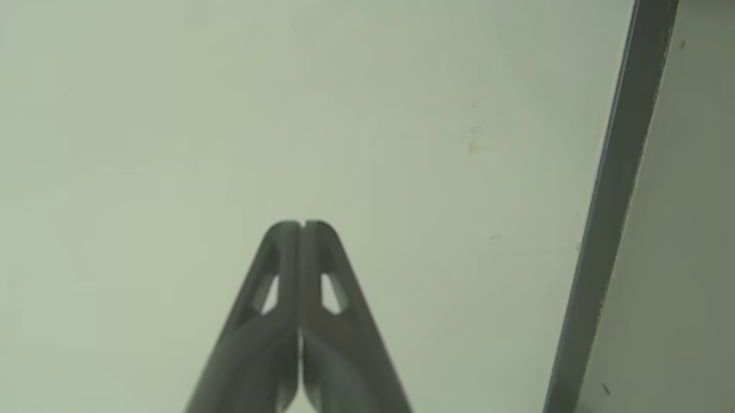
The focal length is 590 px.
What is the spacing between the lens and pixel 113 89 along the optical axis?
53.4 cm

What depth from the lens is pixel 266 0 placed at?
529 mm

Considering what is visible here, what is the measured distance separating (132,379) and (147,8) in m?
0.447

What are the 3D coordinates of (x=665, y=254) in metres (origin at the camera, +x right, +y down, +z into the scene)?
(0.341, 0.056, 0.692)

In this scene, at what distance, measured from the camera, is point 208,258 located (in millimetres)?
643

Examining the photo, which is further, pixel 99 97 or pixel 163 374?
pixel 163 374

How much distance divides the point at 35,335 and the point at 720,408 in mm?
760

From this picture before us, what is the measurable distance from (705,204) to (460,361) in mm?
358

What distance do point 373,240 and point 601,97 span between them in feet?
0.975

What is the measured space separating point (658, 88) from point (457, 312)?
1.151 feet

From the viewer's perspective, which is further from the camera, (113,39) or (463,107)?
(463,107)

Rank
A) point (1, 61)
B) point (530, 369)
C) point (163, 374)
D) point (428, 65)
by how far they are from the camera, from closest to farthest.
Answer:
point (1, 61)
point (428, 65)
point (163, 374)
point (530, 369)

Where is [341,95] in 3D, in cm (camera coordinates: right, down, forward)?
(-2.9, -11.2, 59.0)

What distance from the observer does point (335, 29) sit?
0.557m

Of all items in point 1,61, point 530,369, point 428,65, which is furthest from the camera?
point 530,369

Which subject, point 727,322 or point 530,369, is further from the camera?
point 530,369

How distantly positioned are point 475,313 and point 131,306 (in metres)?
0.432

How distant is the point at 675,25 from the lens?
63.6 cm

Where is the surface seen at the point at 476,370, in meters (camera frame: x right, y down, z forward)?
(0.150, 0.231, 0.820)

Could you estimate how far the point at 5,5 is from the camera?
1.573 ft

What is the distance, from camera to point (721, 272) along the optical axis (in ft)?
2.032

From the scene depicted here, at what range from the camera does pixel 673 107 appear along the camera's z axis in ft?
2.159

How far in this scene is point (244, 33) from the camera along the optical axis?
539 mm
